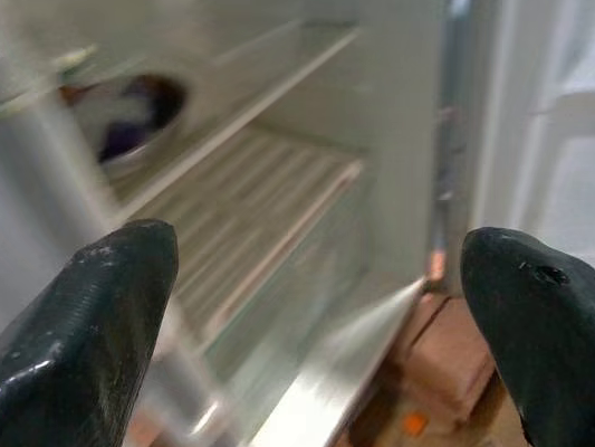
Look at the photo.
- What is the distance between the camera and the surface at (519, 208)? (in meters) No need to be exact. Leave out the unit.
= 0.57
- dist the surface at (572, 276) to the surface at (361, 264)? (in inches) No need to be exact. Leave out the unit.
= 26
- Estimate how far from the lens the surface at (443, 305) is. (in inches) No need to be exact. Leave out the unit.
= 31
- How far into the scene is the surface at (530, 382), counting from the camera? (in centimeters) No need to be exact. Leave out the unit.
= 8
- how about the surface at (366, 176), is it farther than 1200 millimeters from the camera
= no
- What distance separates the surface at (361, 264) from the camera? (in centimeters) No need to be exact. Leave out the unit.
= 73
